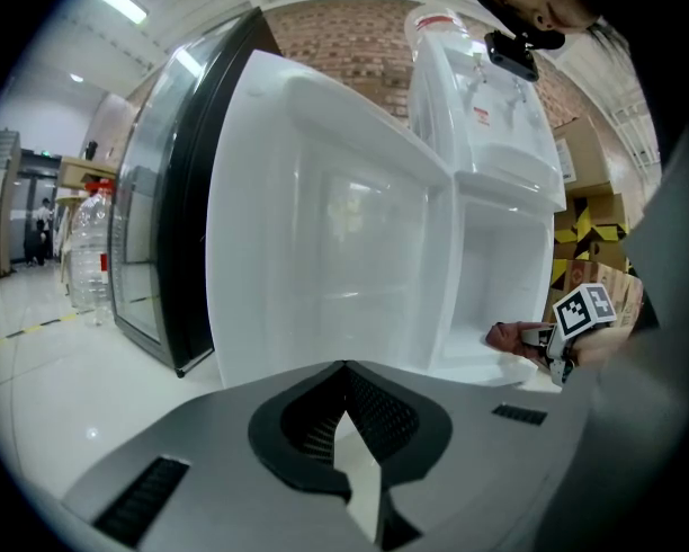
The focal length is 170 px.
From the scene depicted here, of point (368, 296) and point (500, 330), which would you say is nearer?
point (368, 296)

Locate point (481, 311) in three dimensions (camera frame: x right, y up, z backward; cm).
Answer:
(41.1, -10.7, -42.2)

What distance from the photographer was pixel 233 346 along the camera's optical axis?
0.089 meters

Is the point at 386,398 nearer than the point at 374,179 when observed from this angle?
Yes

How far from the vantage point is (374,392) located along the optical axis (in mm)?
73

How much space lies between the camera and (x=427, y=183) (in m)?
0.220

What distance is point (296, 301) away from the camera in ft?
0.470

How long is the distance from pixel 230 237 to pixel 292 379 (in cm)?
8.4

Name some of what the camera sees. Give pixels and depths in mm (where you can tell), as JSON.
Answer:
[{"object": "cabinet floor", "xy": [470, 354], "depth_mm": 319}, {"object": "black glass-fronted cabinet", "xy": [154, 215]}, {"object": "swung-open white cabinet door", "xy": [322, 215], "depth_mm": 148}, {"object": "cloth", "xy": [507, 335]}]

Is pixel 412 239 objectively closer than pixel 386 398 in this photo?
No

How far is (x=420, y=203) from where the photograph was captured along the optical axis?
0.228 meters

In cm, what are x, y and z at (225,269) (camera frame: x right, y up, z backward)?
(-6.5, 0.3, -8.2)

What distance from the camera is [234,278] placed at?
8.8 centimetres

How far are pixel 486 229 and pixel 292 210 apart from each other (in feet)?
1.713

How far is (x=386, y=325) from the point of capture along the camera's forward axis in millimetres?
223

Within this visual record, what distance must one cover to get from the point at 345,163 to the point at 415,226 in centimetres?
13.6

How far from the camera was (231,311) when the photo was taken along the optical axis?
87mm

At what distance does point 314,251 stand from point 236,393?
0.118m
